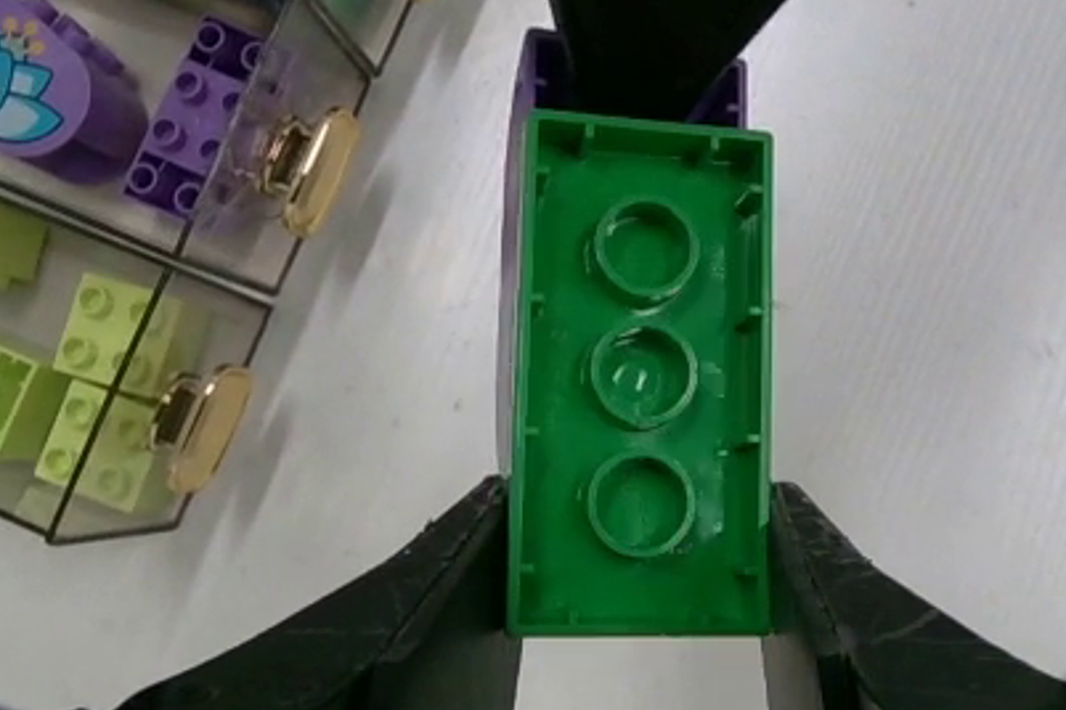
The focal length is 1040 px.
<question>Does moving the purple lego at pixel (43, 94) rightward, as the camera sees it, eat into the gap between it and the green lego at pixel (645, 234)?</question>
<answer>yes</answer>
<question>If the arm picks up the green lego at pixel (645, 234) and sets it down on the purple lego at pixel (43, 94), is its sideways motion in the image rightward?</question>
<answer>no</answer>
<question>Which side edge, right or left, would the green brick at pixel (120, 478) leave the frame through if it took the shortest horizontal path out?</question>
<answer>left</answer>
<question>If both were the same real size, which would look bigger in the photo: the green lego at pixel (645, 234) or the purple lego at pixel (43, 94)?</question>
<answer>the green lego</answer>
